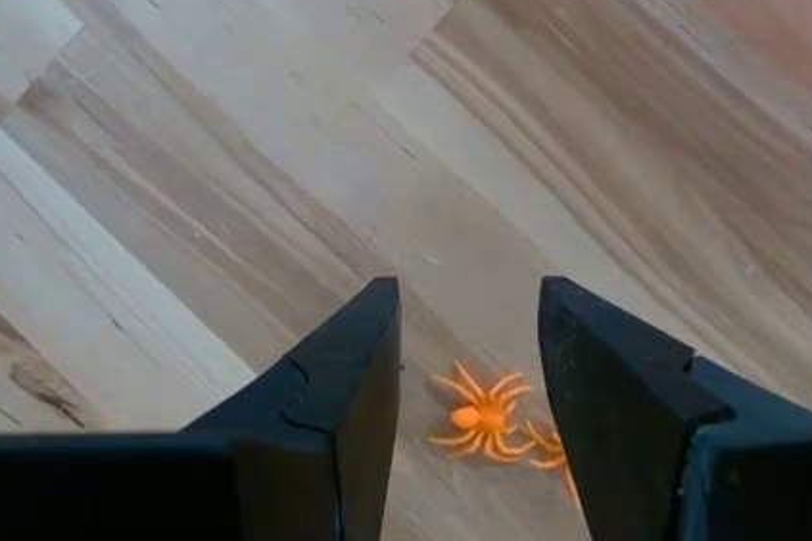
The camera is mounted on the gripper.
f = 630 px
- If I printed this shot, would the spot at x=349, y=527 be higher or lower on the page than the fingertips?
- lower
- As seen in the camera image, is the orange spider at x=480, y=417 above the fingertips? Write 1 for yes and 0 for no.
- 0
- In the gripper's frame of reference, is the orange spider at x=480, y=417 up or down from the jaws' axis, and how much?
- 2.9in down
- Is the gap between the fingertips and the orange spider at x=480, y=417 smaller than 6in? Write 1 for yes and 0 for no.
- 1
